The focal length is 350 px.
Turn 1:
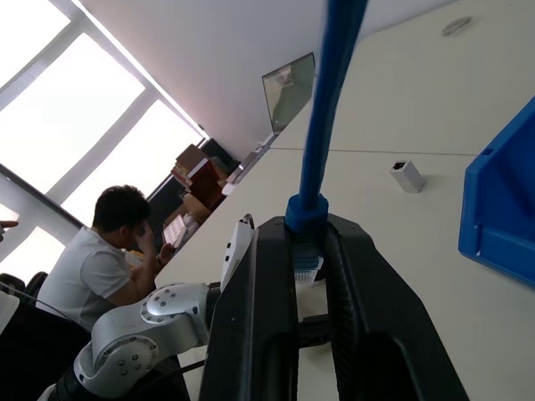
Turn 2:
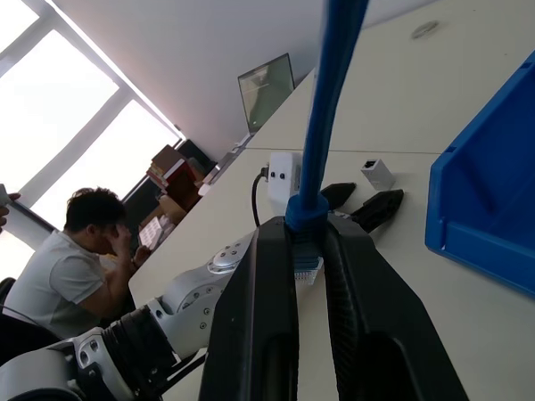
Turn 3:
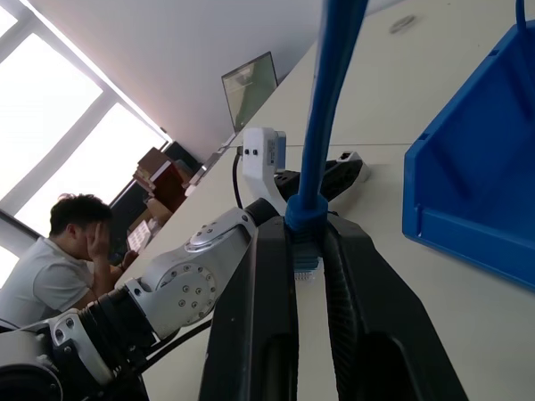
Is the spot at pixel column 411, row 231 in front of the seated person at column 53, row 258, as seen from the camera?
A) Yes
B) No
A)
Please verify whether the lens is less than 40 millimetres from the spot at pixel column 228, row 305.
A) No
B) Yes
A)
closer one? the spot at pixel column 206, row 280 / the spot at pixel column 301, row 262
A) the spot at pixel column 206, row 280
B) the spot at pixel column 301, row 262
B)
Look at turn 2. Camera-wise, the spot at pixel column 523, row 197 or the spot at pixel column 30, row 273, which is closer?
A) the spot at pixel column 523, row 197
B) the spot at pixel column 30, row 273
A)
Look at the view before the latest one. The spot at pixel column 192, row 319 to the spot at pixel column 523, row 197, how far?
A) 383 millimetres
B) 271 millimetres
B)
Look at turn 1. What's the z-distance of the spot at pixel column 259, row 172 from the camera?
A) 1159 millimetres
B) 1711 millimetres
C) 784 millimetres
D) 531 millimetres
C)
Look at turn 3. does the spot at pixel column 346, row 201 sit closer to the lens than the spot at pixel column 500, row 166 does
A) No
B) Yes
A)
